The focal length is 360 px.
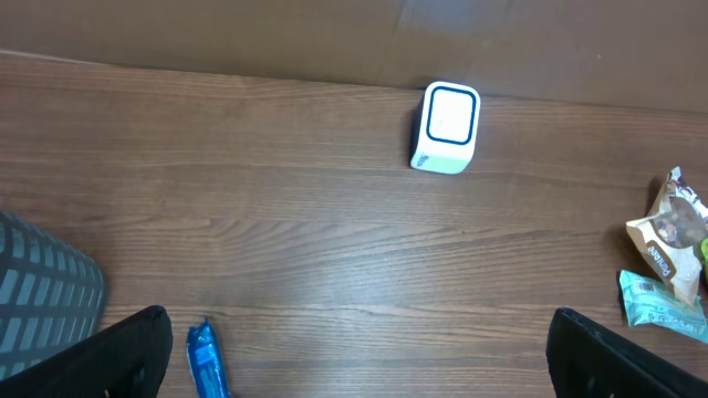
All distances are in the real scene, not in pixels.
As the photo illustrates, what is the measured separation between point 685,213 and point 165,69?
0.896 m

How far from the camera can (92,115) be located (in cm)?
55.0

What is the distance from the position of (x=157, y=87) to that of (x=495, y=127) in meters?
0.580

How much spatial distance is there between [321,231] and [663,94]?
69.0 cm

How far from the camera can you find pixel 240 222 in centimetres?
53.0

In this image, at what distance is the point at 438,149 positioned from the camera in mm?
547

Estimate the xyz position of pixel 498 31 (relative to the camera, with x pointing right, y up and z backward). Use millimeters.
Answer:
(211, 251, -532)

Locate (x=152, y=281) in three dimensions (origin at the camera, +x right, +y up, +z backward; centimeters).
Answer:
(-28.0, -11.2, -48.7)

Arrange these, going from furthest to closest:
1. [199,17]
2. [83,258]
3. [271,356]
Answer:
[199,17] > [271,356] > [83,258]

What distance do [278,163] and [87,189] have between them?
0.898 ft

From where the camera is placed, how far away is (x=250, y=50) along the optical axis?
1.863 ft

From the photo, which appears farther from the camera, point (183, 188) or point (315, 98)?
point (315, 98)

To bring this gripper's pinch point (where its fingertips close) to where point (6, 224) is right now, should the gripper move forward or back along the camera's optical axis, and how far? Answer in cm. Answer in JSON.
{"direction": "forward", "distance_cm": 18.9}

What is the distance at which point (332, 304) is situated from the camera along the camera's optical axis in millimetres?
512

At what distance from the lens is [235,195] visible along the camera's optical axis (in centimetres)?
54.2

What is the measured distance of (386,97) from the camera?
2.083ft

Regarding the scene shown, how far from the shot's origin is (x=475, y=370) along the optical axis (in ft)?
1.671

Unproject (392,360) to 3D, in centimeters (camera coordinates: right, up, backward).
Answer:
(4.9, -22.5, -49.8)

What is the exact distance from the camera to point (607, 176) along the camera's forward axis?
2.128 ft

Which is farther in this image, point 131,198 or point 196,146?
point 196,146

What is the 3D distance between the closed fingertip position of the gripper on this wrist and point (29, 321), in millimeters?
354

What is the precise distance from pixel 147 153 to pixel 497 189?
56.2cm

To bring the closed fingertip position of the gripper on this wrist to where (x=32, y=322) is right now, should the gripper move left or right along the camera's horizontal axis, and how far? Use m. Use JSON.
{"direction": "left", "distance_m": 0.280}

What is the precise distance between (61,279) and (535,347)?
0.424 meters

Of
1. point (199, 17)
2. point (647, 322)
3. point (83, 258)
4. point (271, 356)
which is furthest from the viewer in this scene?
point (647, 322)

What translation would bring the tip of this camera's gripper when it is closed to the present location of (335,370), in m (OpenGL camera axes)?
(-0.028, -0.198, -0.389)
